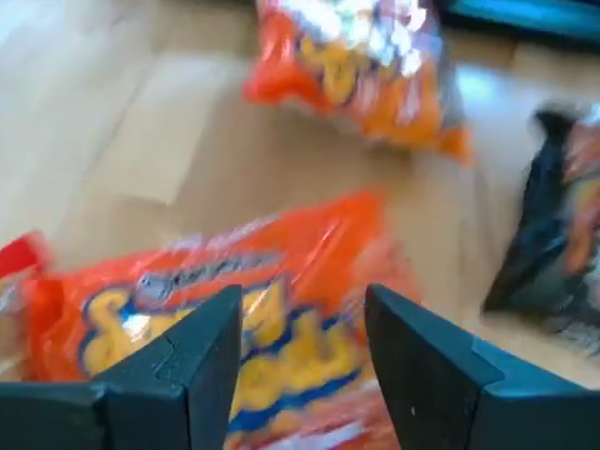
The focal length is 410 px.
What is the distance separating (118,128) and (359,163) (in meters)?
0.134

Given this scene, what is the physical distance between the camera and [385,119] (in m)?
0.196

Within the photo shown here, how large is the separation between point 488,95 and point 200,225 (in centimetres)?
20.4

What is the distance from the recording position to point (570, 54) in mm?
308

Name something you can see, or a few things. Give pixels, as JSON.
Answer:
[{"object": "blurred orange packet", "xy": [286, 294]}]

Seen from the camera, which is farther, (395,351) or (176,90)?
(176,90)

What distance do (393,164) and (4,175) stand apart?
0.666ft

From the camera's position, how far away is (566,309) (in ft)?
0.609

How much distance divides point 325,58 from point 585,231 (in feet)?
0.467

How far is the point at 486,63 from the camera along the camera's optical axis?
0.952 feet

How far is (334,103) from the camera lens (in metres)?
0.188

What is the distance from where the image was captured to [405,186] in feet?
0.730

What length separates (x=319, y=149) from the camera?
228mm

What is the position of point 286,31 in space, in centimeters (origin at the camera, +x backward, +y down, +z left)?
(-18.3, -8.7, 0.6)

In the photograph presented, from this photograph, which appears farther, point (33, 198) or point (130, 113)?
point (130, 113)

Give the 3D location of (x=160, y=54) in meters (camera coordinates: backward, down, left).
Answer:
(-0.251, -0.109, 0.089)

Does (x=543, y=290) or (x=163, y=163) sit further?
(x=163, y=163)

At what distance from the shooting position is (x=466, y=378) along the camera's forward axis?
63mm
